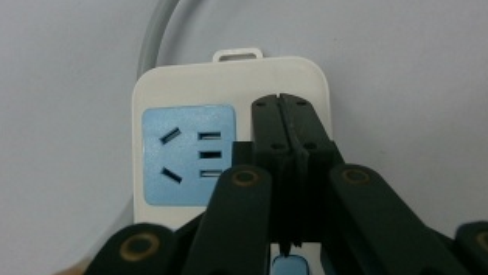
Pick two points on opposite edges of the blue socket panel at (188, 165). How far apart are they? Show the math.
Actual span ≈ 3.4 cm
Endpoints: (188, 106), (188, 205)
Apparent span = 205 − 106 = 99 px
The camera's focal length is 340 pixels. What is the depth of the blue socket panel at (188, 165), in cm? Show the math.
Depth = focal length × actual span ÷ apparent span = 340 × 3.4 ÷ 99 = 11.7 cm
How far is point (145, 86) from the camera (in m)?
0.124
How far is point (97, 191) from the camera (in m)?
0.157
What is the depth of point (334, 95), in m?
0.140
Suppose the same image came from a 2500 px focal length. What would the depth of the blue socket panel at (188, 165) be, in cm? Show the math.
Depth = focal length × actual span ÷ apparent span = 2500 × 3.4 ÷ 99 = 85.9 cm
